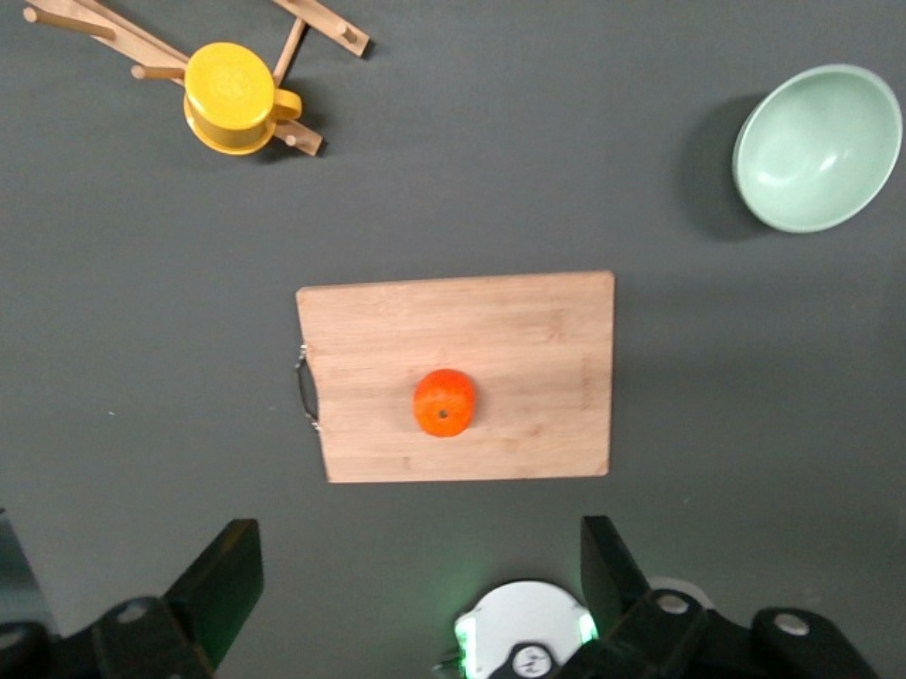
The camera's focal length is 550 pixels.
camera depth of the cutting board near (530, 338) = 58.4 cm
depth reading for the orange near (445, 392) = 55.6 cm
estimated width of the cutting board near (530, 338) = 32.7 cm
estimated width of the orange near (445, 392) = 6.2 cm
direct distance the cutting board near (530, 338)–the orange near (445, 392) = 10.8 cm
